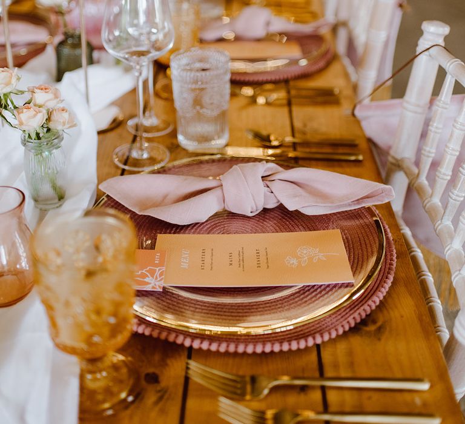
- Depth estimate for the yellow menu card @ x=247, y=260, please.
(A) 43.8 cm
(B) 168.3 cm
(C) 329.8 cm
(D) 85.9 cm
- D
- In this image, which is closer: the wine glass @ x=91, y=302 or the gold rimmed charger plate @ x=255, y=303?
(A) the wine glass
(B) the gold rimmed charger plate
- A
- Report the point-to-point distance between the wine glass @ x=91, y=302 and the yellow menu card @ x=247, y=260.
(A) 6.8 cm
(B) 12.5 cm
(C) 22.9 cm
- C
